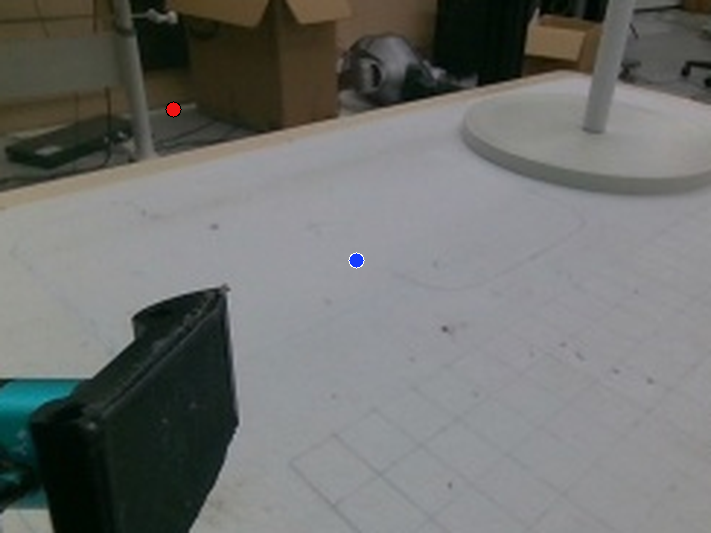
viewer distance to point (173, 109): 265.1 centimeters
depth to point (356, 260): 33.5 centimeters
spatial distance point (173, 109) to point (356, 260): 250.6 centimeters
